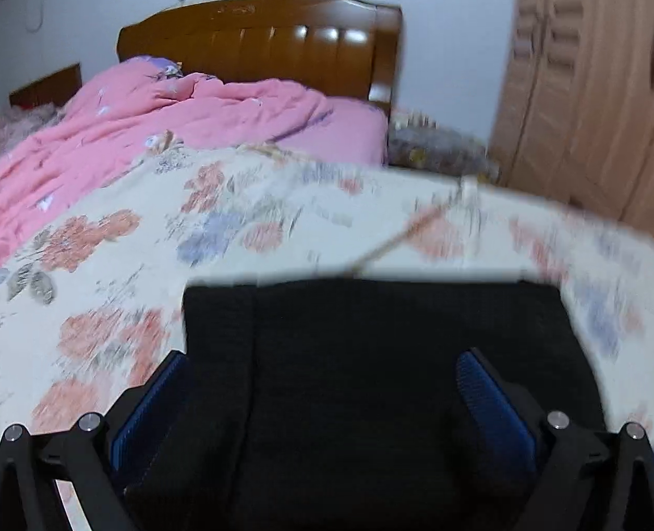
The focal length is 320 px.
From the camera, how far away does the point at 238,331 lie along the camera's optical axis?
0.189 metres

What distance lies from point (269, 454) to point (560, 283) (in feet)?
1.239

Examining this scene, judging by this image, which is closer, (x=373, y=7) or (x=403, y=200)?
(x=403, y=200)

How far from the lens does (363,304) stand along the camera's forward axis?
0.204m

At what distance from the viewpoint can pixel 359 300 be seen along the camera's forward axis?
0.673 ft

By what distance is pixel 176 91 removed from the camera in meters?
1.092

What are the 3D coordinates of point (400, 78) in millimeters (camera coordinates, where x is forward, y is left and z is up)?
(1473, -389, 988)

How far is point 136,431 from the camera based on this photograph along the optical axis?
0.066m

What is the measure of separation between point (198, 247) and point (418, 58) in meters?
1.607

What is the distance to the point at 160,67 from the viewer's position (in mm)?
1262

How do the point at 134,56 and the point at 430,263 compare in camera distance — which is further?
the point at 134,56

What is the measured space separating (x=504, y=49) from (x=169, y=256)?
71.17 inches

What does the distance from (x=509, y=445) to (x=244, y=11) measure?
6.291ft

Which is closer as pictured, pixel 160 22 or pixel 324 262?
pixel 324 262

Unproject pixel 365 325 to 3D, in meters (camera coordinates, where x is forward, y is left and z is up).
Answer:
(0.194, -0.024, -0.036)

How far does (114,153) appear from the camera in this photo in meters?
0.645

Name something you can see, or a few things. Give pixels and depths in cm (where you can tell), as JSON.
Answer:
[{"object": "floral bedspread", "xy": [171, 244], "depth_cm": 34.5}, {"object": "black pants", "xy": [369, 390]}, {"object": "pink quilt", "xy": [160, 130]}, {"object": "wooden headboard", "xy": [265, 41], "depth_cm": 133.8}]

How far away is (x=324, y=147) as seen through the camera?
91.2 centimetres
